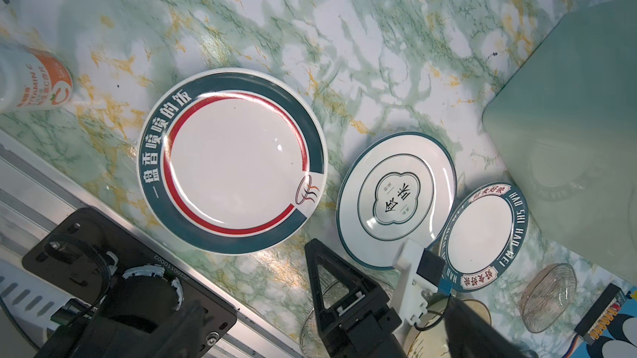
Operator: Please determine the vector pointing from the gripper's fingertips to the white pill bottle, with components in centimeters along the camera axes (x right, y down, z forward).
Robot: -19.8, -10.7, 7.8
